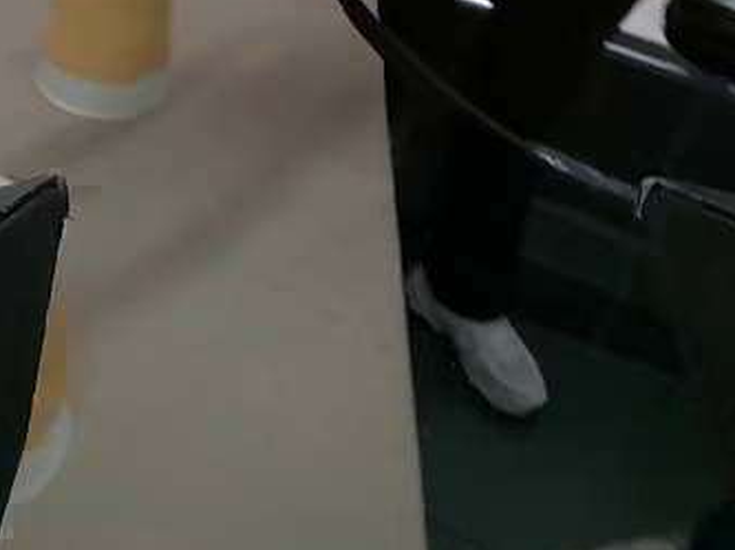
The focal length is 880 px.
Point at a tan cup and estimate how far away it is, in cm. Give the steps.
Location: (104, 71)
Edge pixels: (51, 3), (167, 27)
Span in pixels = sqrt((167 - 51)^2 + (27 - 3)^2) = 118 px
Actual span ≈ 5.6 cm
Depth = focal length * actual span / span in pixels = 880 * 5.6 / 118 = 41.8 cm
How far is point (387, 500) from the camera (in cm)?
28.3
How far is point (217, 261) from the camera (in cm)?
36.3
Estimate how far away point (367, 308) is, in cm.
35.5
